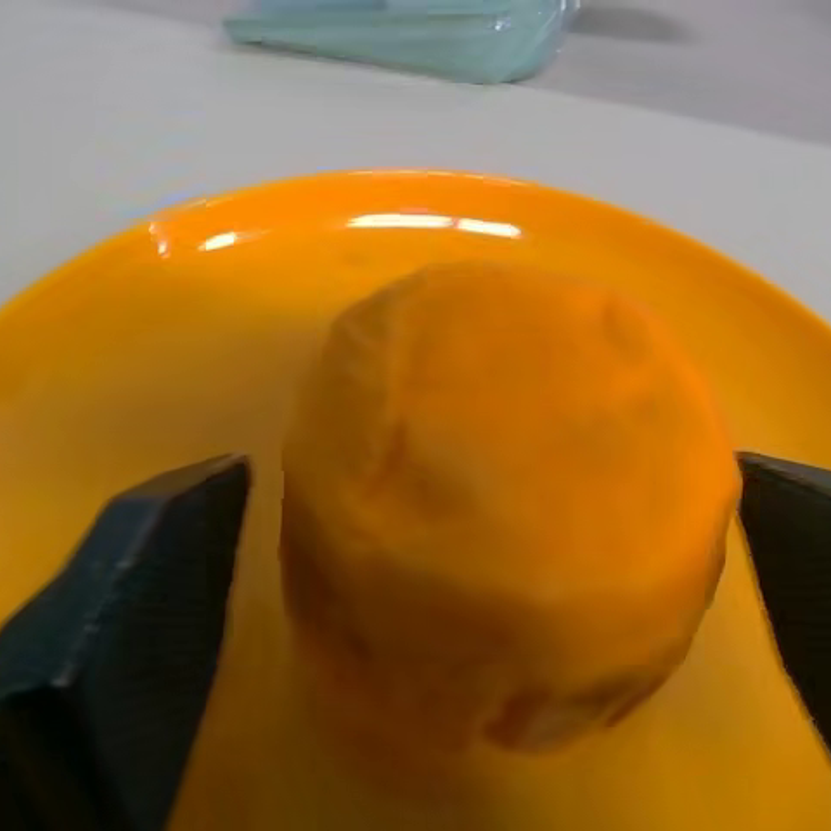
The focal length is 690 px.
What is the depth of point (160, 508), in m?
0.071
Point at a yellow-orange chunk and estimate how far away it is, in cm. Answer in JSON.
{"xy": [504, 520], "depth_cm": 6.8}
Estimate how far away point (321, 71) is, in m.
0.269
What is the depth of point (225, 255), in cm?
16.8
